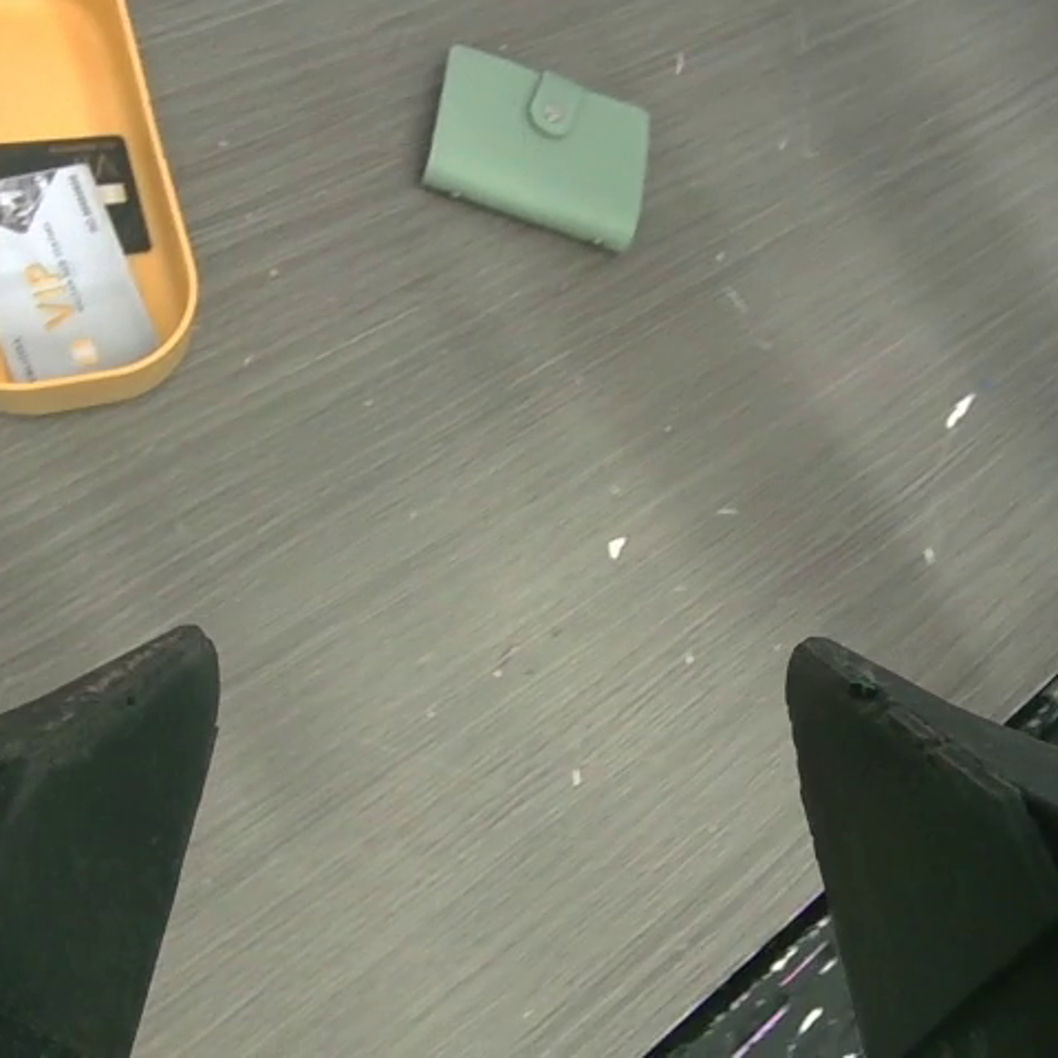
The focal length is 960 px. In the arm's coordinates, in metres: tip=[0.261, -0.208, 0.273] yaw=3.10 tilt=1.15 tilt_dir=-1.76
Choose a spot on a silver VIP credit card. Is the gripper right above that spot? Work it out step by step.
Silver VIP credit card: pixel (65, 307)
Spot straight below the gripper: (306, 731)
Gap right in the picture ≈ -0.106 m
Gap up in the picture ≈ 0.161 m
Picture right, in the arm's axes = (cos(yaw), sin(yaw)) = (cos(3.10), sin(3.10)) = (-0.999, 0.042)
Picture up, in the arm's axes = (-sin(yaw), cos(yaw)) = (-0.042, -0.999)
Move = gap right × picture right + gap up × picture up = -0.106 × (-0.999, 0.042) + 0.161 × (-0.042, -0.999) = (0.099, -0.165) m
Goal = tip + move = (0.261, -0.208) + (0.099, -0.165) = (0.360, -0.373) m
Distance to move = √(0.099² + (-0.165)²) = 0.192 m
Lined up (within 0.02 m)? 0.192 ≥ 0.02, so no
